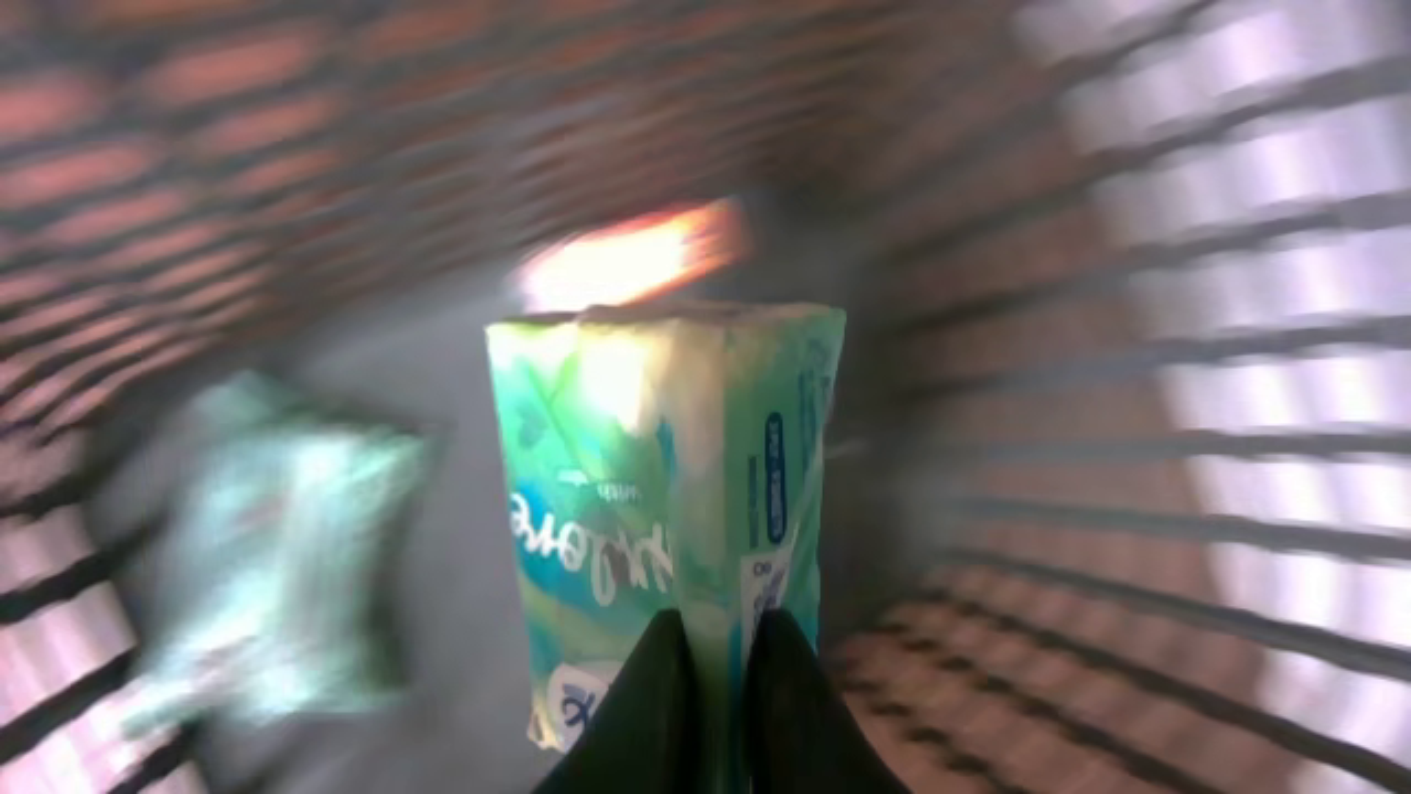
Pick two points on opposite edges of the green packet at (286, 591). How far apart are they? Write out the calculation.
Real size ≈ 12.3 cm
Edges: (258, 721), (327, 409)
Apparent size = √((327 - 258)² + (721 - 409)²) = 320 px
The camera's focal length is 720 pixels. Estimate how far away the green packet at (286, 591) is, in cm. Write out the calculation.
Distance from the camera = focal length · real size / apparent size = 720 · 12.3 / 320 = 27.7 cm
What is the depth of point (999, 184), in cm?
29.7
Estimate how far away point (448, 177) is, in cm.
20.1
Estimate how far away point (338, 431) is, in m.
0.27
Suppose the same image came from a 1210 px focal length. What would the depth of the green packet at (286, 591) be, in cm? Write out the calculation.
Distance from the camera = focal length · real size / apparent size = 1210 · 12.3 / 320 = 46.5 cm
